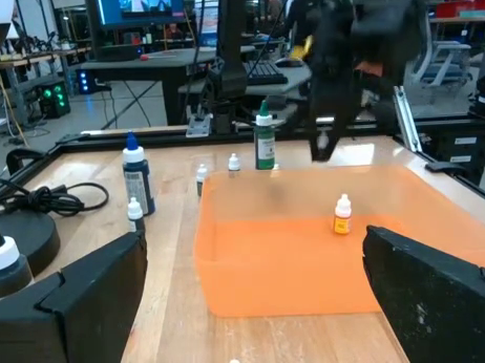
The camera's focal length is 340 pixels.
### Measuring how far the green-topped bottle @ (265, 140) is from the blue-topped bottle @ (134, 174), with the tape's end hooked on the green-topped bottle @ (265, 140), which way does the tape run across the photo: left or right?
left

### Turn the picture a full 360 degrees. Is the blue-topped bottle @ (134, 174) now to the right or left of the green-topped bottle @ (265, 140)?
left

